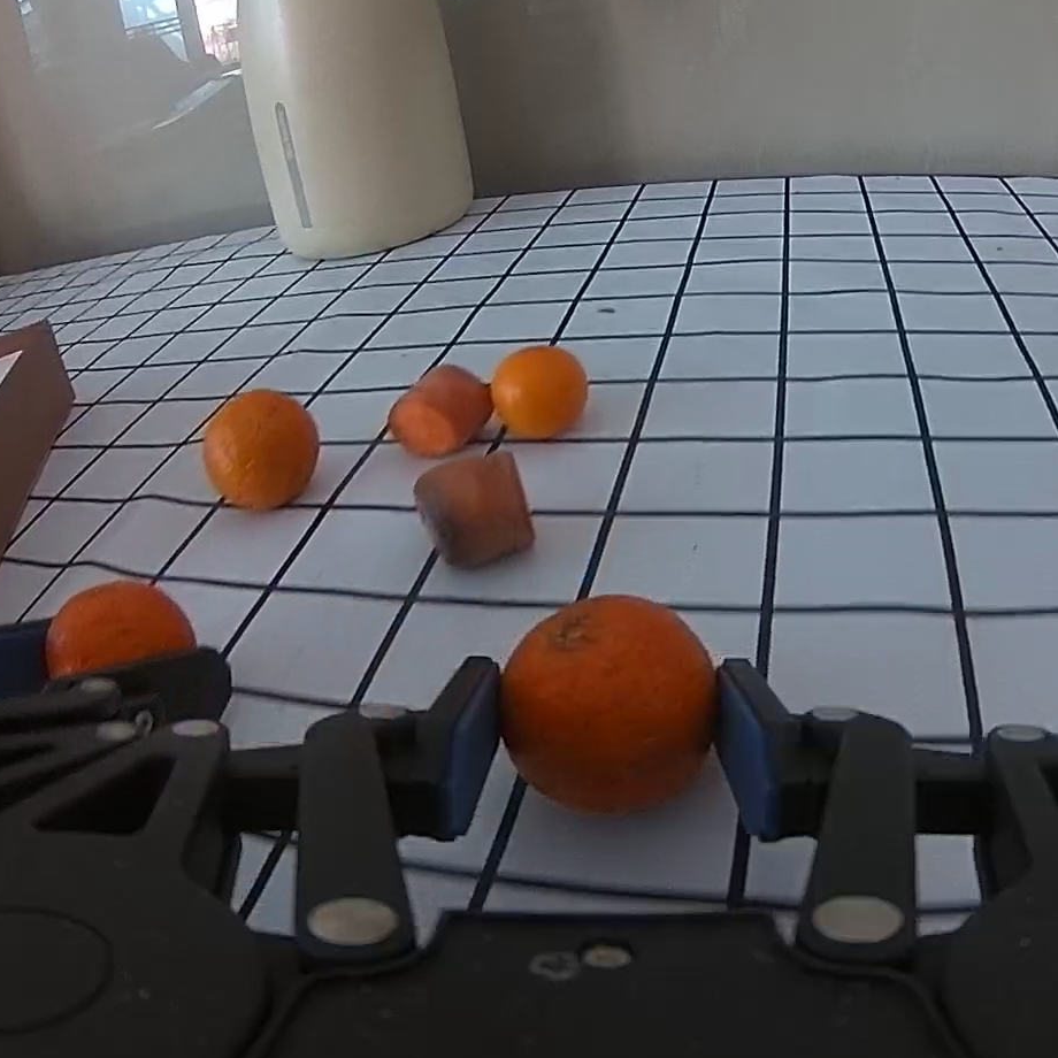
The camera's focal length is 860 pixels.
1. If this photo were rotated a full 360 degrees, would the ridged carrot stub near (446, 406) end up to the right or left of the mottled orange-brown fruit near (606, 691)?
left
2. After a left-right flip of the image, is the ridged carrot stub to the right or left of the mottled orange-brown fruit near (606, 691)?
right
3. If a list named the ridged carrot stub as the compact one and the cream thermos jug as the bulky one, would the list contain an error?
no
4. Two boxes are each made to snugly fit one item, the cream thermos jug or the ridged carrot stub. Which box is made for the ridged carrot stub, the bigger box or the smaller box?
the smaller box
